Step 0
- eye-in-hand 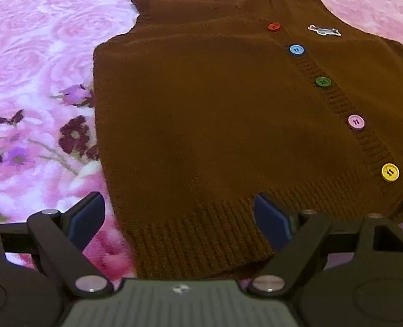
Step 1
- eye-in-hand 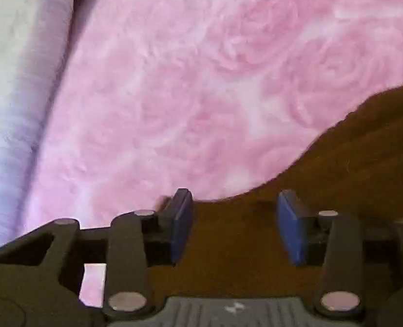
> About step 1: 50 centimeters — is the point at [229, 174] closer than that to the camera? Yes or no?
Yes
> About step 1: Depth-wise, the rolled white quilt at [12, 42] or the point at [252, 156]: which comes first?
The point at [252, 156]
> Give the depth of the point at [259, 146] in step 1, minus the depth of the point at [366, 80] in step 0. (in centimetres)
-5.8 centimeters
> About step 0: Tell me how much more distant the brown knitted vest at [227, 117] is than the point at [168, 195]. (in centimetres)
4.9 centimeters
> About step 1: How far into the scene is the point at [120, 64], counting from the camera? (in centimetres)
46.9 centimeters
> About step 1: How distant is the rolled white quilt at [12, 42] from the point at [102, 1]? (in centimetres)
20.2 centimeters
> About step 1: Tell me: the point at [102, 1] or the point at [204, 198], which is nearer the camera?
The point at [204, 198]
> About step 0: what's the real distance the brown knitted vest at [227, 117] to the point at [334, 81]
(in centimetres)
14.1 centimeters
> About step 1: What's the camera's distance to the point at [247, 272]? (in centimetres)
20.9 centimeters
